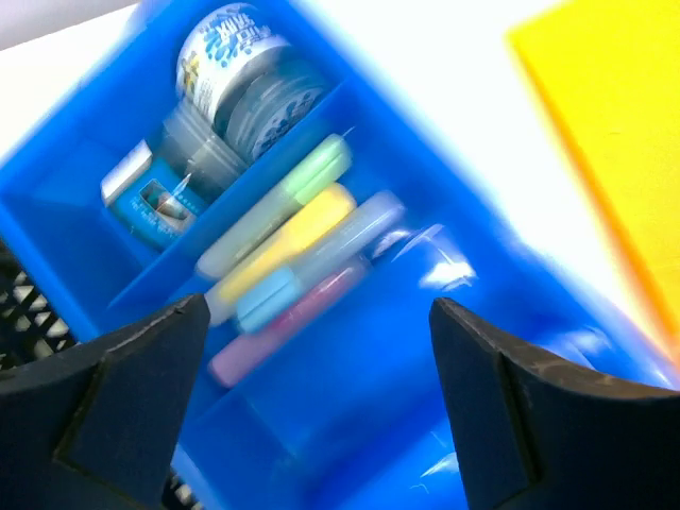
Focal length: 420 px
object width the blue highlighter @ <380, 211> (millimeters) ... 19
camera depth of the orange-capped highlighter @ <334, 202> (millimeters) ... 248
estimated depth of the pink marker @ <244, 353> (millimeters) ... 256
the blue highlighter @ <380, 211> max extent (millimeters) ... 119
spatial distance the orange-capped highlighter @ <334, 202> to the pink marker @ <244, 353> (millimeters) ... 107
